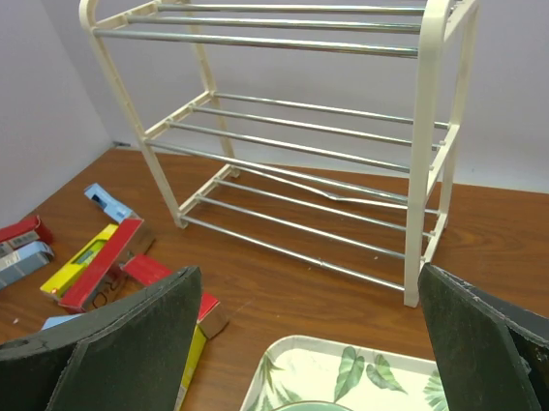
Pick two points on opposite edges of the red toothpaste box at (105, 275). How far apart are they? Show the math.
Actual size ~ 18.6 cm
Endpoints: (77, 312), (146, 224)
Apparent size = sqrt((146 - 77)**2 + (312 - 224)**2) = 112 px
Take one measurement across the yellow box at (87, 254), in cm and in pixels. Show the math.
Actual size ~ 15.6 cm
Endpoints: (47, 295), (116, 226)
Apparent size = sqrt((116 - 47)**2 + (295 - 226)**2) = 98 px
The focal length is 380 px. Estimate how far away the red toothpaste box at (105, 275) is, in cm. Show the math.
Depth = focal length * actual size / apparent size = 380 * 18.6 / 112 = 63.1 cm
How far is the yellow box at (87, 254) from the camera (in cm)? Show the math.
Depth = focal length * actual size / apparent size = 380 * 15.6 / 98 = 60.5 cm
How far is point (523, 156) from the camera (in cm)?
69.6
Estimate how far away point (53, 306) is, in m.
0.619
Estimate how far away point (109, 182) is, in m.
0.871
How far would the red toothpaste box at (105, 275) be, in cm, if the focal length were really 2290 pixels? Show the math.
Depth = focal length * actual size / apparent size = 2290 * 18.6 / 112 = 380.3 cm
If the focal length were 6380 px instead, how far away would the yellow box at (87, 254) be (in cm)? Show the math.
Depth = focal length * actual size / apparent size = 6380 * 15.6 / 98 = 1015.6 cm
